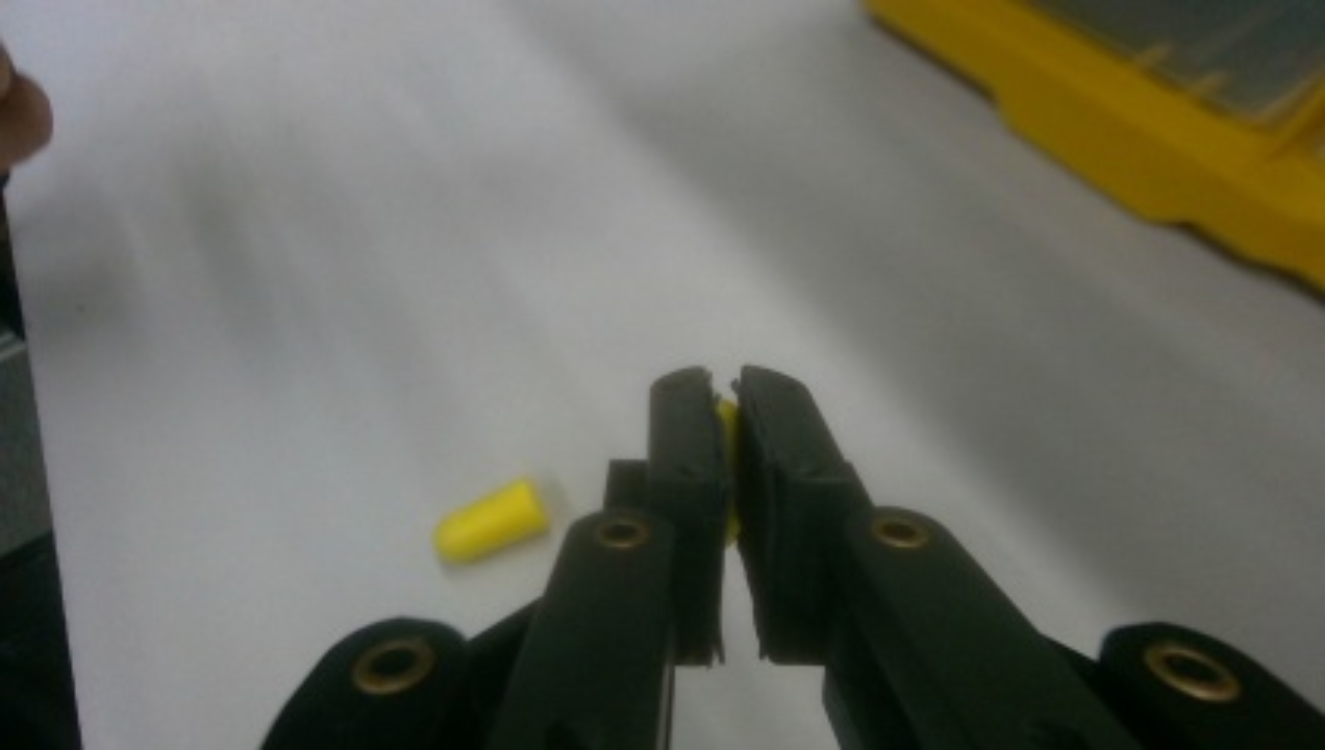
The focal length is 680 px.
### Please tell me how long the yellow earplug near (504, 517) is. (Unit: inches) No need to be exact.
About 1 inch

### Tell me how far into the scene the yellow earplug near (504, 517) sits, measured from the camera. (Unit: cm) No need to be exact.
About 14 centimeters

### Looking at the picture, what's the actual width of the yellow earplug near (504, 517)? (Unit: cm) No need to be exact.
About 1 centimeter

